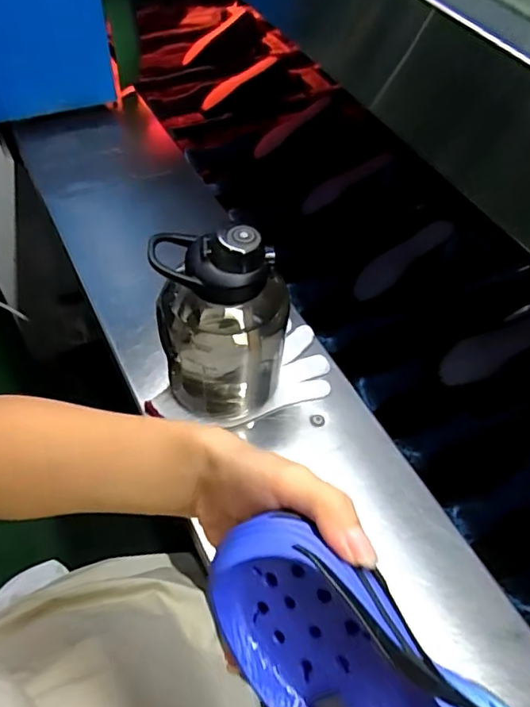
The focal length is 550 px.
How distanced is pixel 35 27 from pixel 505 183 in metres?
0.88

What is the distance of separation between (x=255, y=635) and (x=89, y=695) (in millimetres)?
184

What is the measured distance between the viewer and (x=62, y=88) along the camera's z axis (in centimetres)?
115.6

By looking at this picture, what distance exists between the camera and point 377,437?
2.064 feet

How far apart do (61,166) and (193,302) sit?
50.2cm

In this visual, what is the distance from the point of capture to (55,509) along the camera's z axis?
1.133 ft

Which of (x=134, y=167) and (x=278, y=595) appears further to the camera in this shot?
(x=134, y=167)

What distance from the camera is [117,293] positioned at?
0.77 meters

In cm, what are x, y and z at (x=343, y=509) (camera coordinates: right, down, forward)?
(3.4, 6.8, 24.2)

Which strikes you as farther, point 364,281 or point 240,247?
point 364,281

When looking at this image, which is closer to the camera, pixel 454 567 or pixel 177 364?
pixel 454 567

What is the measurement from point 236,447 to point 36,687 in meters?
0.23

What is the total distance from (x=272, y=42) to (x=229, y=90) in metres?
0.30

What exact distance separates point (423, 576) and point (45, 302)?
40.61 inches

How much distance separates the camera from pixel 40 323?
129.5 centimetres

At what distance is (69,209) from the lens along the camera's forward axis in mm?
867

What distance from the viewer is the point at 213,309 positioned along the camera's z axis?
0.60 meters

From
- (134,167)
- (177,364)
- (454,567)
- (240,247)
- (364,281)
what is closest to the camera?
(240,247)

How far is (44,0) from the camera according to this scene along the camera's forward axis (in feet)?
3.05

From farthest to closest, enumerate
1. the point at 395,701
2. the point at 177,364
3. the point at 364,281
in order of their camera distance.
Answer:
the point at 364,281 → the point at 177,364 → the point at 395,701

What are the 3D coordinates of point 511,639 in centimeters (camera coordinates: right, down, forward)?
(22.7, 26.3, 50.8)

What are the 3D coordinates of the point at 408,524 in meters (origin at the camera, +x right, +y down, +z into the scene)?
(0.148, 0.176, 0.570)

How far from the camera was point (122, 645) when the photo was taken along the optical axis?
16.31 inches
